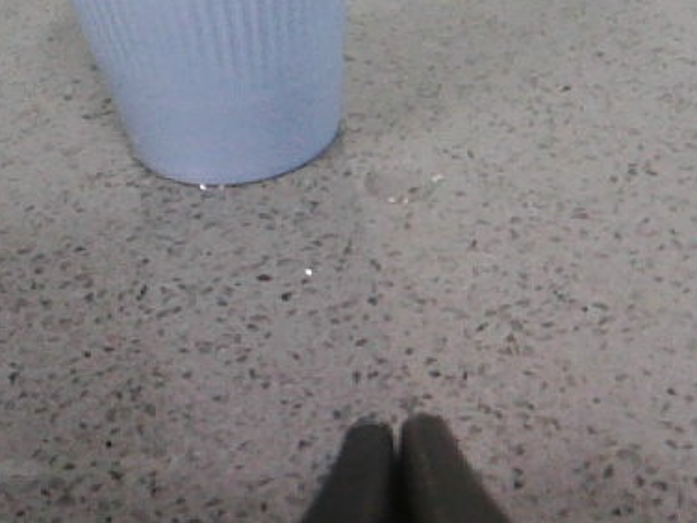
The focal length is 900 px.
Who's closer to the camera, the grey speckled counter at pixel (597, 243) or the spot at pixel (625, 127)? grey speckled counter at pixel (597, 243)
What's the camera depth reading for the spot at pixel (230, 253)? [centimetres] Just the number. 21.0
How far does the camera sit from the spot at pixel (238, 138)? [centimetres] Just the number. 22.3
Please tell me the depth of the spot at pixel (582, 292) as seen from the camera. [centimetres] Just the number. 19.0
